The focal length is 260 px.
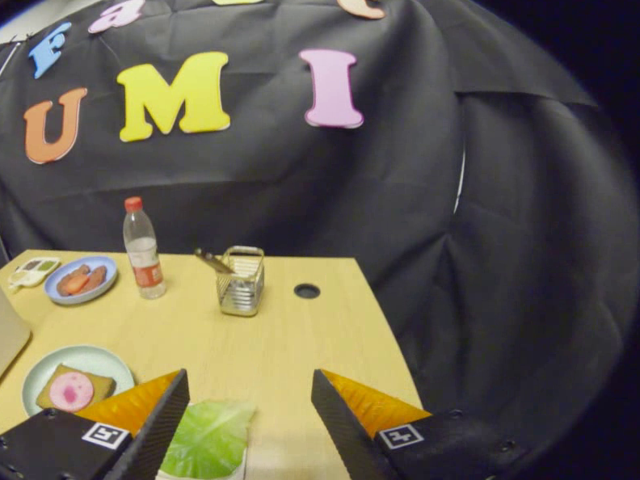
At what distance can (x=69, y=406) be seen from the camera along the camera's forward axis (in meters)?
0.13

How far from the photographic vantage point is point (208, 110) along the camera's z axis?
602 mm

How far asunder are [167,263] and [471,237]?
2.864 feet

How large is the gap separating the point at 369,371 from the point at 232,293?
0.27 meters

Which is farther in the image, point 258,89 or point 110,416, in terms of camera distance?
point 258,89

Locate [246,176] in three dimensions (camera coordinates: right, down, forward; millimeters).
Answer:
(-203, -212, 705)

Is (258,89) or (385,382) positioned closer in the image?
(385,382)

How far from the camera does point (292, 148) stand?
69.4 cm

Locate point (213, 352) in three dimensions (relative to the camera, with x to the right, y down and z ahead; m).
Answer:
(-0.151, 0.195, 0.331)

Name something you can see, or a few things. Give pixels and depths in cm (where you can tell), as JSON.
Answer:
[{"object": "table", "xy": [249, 343], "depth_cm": 36.5}, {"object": "small white tray", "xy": [239, 477]}, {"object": "green leaf", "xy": [211, 440], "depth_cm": 18.1}, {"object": "red cap", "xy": [134, 204], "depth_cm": 36.1}, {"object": "pale round plate", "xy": [87, 359], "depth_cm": 22.8}]

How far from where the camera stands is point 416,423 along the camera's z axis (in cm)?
7.0

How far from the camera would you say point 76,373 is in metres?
0.18

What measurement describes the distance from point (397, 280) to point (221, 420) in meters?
0.80

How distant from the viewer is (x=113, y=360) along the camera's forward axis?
0.24m

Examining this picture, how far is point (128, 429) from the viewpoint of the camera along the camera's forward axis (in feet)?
0.17

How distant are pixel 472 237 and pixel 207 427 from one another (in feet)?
2.69

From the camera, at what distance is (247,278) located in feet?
1.28

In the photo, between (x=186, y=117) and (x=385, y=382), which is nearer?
(x=385, y=382)
